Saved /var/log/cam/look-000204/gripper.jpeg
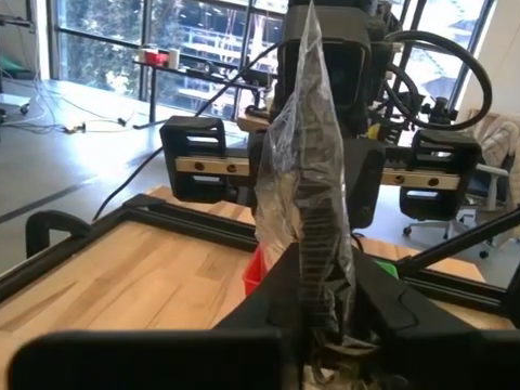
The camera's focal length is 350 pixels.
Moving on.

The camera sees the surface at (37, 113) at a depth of 4141 mm.
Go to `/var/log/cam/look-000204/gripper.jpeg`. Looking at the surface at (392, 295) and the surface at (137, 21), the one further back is the surface at (137, 21).
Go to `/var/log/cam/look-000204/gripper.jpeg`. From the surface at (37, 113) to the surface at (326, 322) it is 4855 mm.
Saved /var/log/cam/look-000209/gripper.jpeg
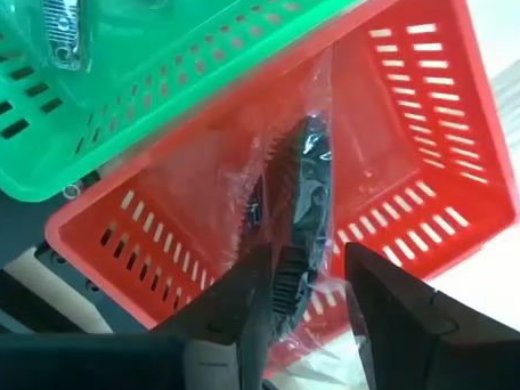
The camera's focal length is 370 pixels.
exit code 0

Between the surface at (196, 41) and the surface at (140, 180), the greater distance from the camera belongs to the surface at (140, 180).
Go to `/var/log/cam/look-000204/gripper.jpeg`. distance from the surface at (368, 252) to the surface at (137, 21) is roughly 4933 mm
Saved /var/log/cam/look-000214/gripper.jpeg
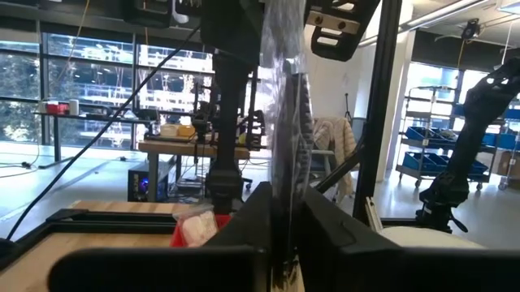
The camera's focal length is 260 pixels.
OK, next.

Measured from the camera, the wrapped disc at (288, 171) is 82 mm away.
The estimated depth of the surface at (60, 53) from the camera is 4129 mm.
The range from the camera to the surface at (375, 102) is 627 mm.
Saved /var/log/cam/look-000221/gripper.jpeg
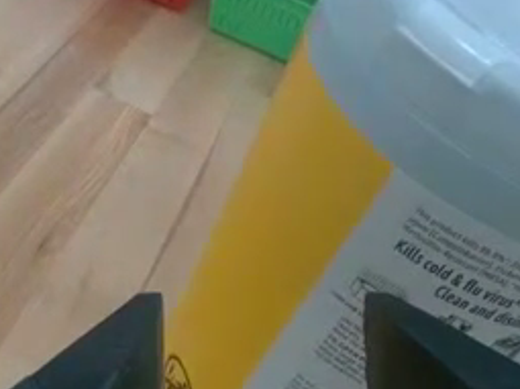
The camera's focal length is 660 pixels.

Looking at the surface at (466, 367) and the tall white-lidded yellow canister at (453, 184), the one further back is the tall white-lidded yellow canister at (453, 184).
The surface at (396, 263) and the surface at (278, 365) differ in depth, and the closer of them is the surface at (396, 263).
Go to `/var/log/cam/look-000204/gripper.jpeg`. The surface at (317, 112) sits 84 mm from the camera.
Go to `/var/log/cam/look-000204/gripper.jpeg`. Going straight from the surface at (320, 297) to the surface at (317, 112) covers 44 mm.
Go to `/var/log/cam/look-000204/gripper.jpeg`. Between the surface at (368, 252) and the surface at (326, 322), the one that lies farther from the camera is the surface at (368, 252).
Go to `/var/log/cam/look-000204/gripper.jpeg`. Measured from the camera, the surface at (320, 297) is 78 mm away.
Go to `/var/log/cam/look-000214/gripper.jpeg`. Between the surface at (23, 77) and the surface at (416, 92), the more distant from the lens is the surface at (416, 92).
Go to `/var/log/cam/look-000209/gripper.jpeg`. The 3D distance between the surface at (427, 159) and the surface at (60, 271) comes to 181 mm.
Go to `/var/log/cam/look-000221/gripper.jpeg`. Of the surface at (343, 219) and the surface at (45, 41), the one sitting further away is the surface at (45, 41).
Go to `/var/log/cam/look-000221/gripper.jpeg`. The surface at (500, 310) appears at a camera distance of 153 mm.
